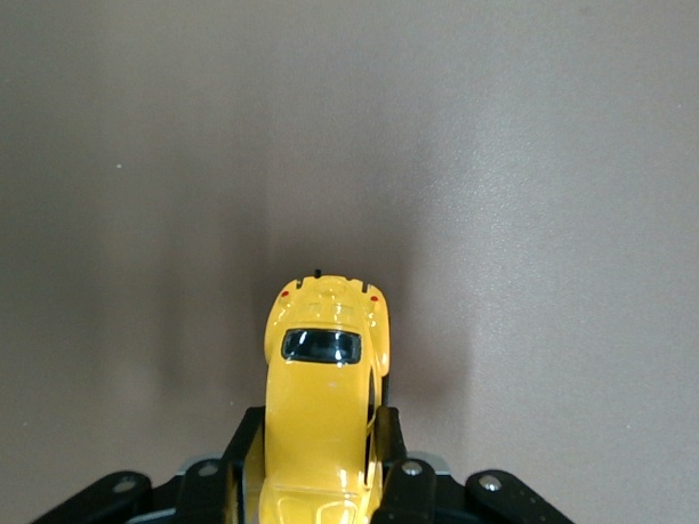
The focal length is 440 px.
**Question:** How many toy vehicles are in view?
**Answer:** Just one.

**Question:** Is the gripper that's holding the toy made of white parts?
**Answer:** No, the gripper's parts are mostly black.

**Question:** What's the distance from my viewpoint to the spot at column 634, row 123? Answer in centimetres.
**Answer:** 16.0 cm

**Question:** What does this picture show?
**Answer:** A black gripper is holding a yellow toy car, with a plain grey surface behind it.

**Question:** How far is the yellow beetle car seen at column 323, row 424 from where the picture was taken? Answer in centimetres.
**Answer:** 14.1 cm

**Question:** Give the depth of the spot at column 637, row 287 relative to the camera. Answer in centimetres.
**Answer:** 16.5 cm

